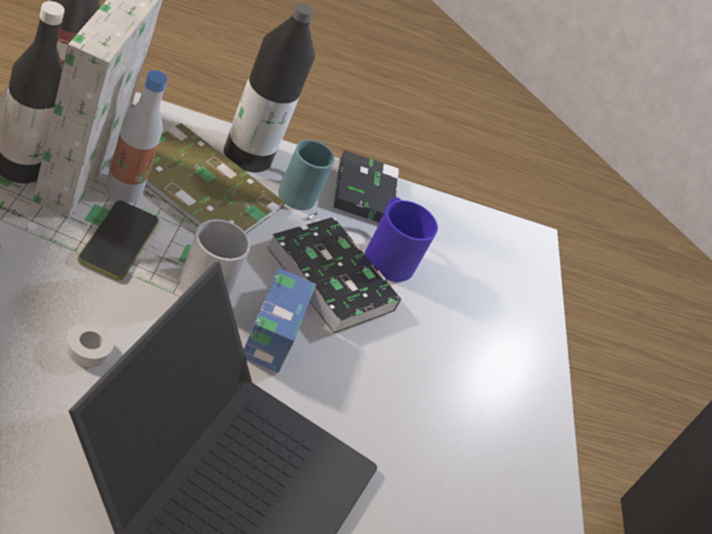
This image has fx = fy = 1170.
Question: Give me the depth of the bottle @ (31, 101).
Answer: The estimated depth of the bottle @ (31, 101) from the camera is 5.5ft.

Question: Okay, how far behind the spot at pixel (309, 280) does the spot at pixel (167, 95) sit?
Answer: The spot at pixel (167, 95) is more remote from the camera than the spot at pixel (309, 280) by 5.5ft.

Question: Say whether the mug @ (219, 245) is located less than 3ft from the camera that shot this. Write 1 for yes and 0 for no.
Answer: 0

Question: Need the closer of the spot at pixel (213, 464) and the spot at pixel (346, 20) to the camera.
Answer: Comparing the spot at pixel (213, 464) and the spot at pixel (346, 20), the smaller distance from the camera belongs to the spot at pixel (213, 464).

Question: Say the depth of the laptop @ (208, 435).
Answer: The laptop @ (208, 435) is at a depth of 5.2ft.

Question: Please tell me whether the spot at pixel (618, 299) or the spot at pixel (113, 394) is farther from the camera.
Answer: Between the spot at pixel (618, 299) and the spot at pixel (113, 394), the more distant from the lens is the spot at pixel (618, 299).

